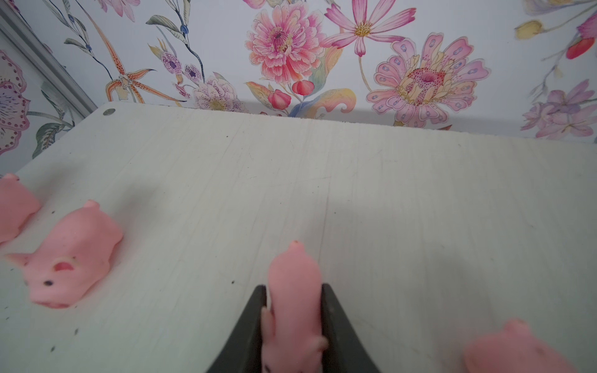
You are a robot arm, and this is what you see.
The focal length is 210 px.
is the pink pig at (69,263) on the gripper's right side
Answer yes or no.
no
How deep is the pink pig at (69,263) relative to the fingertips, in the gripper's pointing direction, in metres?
approx. 0.009 m
